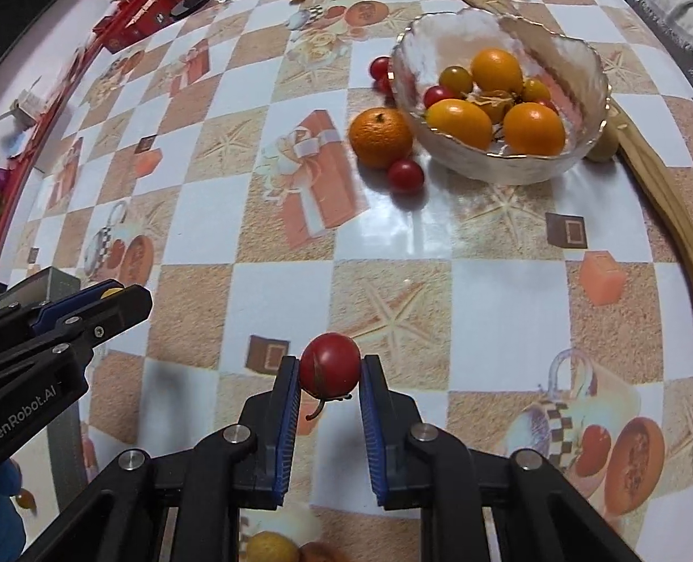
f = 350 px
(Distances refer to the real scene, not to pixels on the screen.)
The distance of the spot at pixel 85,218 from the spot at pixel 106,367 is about 6.5 inches.
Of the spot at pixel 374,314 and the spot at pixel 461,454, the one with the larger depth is the spot at pixel 374,314.
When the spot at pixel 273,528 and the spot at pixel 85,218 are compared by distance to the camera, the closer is the spot at pixel 273,528.
